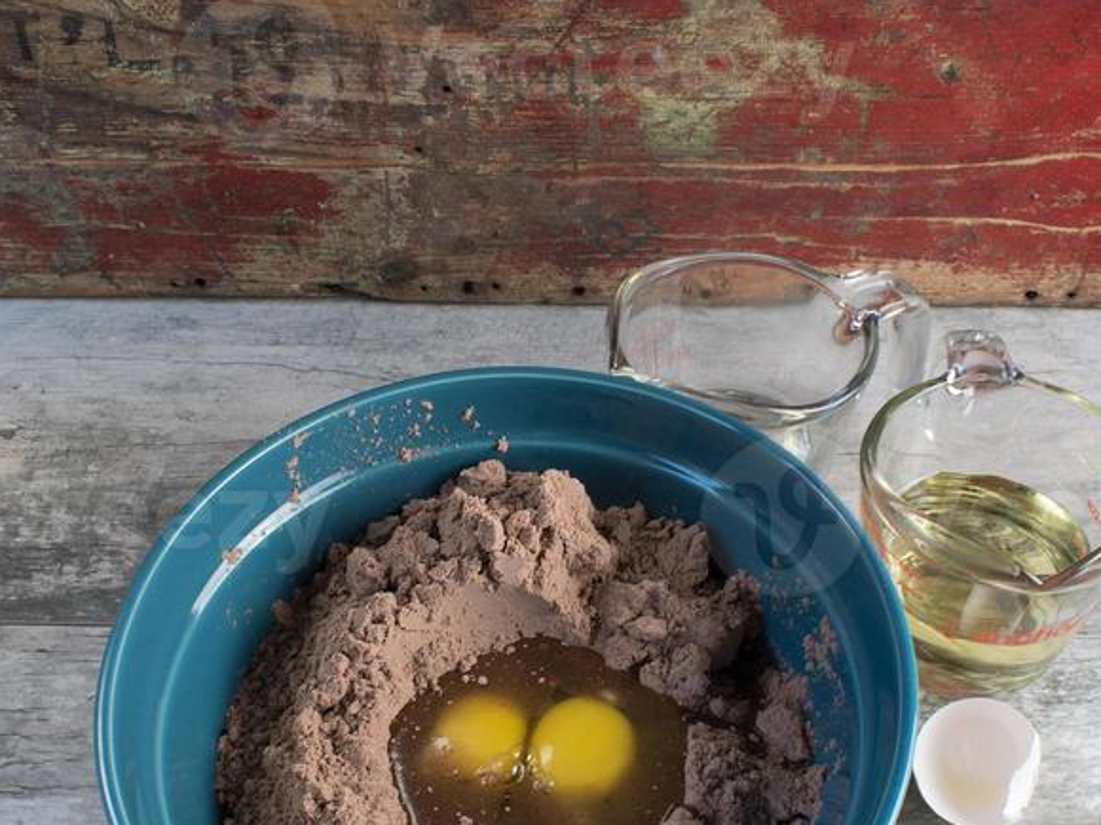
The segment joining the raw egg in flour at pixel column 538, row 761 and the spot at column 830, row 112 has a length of 271 mm.
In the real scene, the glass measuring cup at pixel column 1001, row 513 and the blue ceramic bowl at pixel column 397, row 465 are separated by 198 mm, point to point.
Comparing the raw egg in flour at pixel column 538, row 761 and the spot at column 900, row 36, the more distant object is the spot at column 900, row 36.
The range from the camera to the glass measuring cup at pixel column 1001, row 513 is 657 mm.
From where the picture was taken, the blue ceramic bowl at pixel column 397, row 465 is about 618 mm away.
